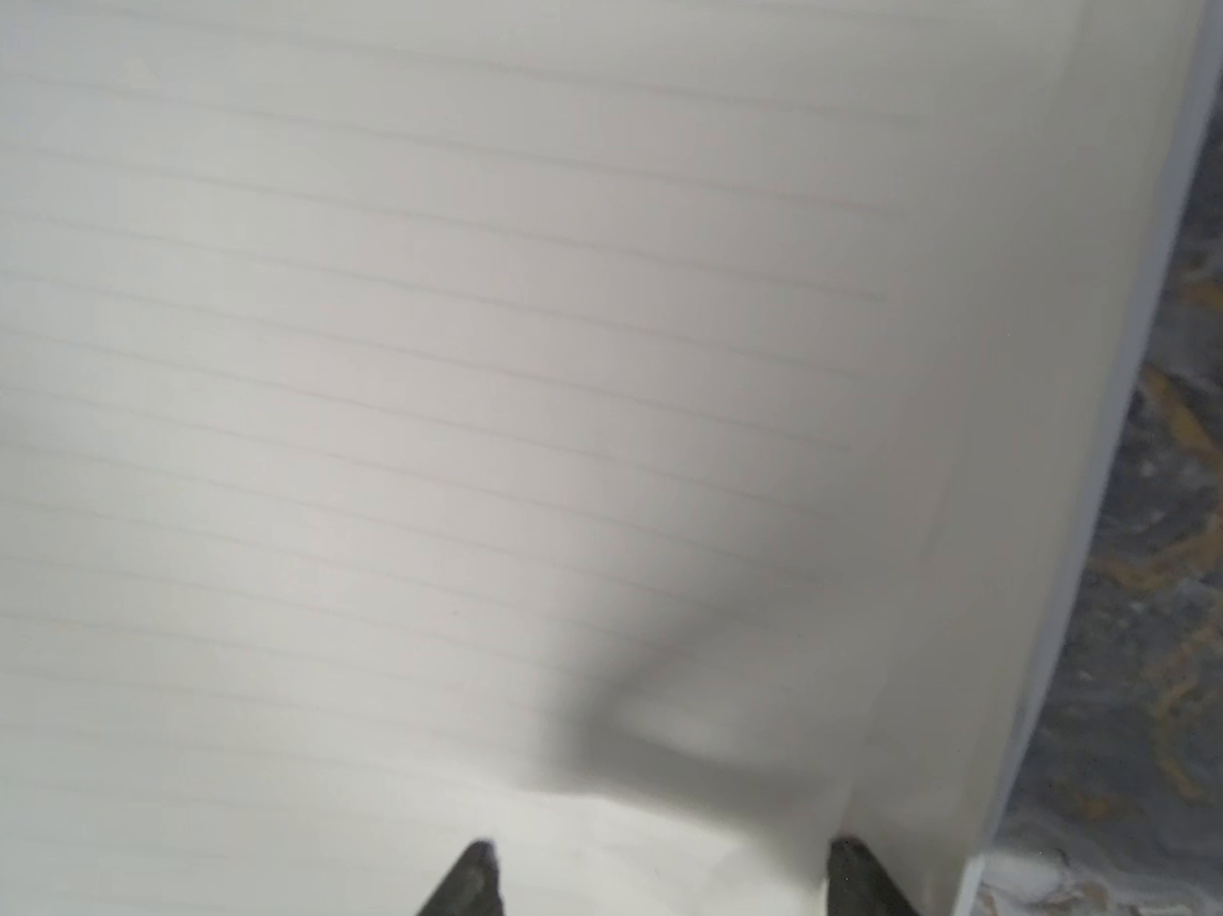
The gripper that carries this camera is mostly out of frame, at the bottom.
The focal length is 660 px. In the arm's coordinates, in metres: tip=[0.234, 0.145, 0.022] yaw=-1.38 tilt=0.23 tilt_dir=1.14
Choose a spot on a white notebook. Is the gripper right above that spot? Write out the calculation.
White notebook: pixel (457, 350)
Going straight down, the gripper lands at: (693, 797)
Offset right in the picture ≈ -0.031 m
Offset up in the picture ≈ 0.068 m
Picture right, in the arm's axes = (cos(yaw), sin(yaw)) = (cos(-1.38), sin(-1.38)) = (0.190, -0.982)
Picture up, in the arm's axes = (-sin(yaw), cos(yaw)) = (0.982, 0.190)
Move = offset right × picture right + offset up × picture up = -0.031 × (0.190, -0.982) + 0.068 × (0.982, 0.190) = (0.061, 0.043) m
Goal = tip + move = (0.234, 0.145) + (0.061, 0.043) = (0.295, 0.188) m
Length of the move = √(0.061² + 0.043²) = 0.075 m
Lined up (within 0.02 m)? 0.075 ≥ 0.02, so no
